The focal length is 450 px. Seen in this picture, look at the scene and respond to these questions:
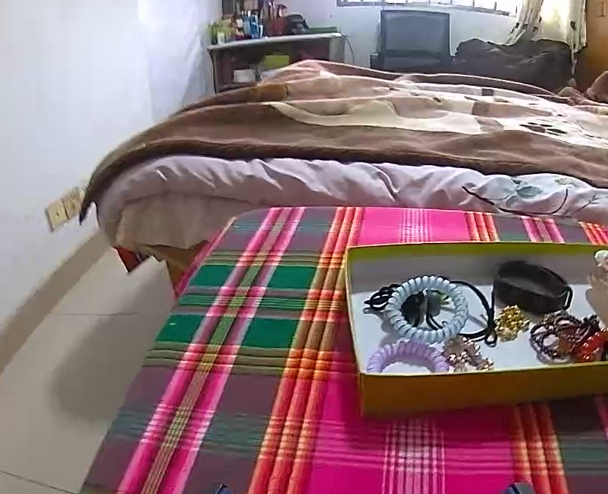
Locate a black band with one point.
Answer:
[531, 283]

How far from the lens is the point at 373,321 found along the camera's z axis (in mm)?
326

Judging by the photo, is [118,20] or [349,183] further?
[118,20]

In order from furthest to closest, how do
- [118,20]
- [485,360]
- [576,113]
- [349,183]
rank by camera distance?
1. [118,20]
2. [576,113]
3. [349,183]
4. [485,360]

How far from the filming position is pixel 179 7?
214.2 cm

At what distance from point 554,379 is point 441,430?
7.6 centimetres

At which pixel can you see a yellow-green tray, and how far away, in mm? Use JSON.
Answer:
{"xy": [537, 384], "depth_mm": 230}

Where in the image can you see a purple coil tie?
[408, 351]

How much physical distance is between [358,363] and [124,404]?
161 mm

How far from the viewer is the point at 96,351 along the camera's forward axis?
1.156 metres

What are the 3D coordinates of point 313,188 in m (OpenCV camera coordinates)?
(0.015, -0.102, 0.778)

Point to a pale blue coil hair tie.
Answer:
(425, 309)

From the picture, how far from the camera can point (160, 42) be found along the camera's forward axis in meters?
2.037

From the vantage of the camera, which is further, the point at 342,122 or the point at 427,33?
the point at 427,33

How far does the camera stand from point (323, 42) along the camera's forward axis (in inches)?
99.94

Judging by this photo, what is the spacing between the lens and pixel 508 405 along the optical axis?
24.2 centimetres

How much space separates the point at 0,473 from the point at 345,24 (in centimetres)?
289.3

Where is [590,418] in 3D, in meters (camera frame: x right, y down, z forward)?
(0.178, 0.098, 0.224)

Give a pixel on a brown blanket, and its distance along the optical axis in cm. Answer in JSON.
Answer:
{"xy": [449, 126], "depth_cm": 105.6}

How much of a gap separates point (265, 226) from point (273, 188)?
30.9 centimetres

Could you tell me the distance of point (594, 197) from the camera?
0.684 meters

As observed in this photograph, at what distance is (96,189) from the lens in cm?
87.9
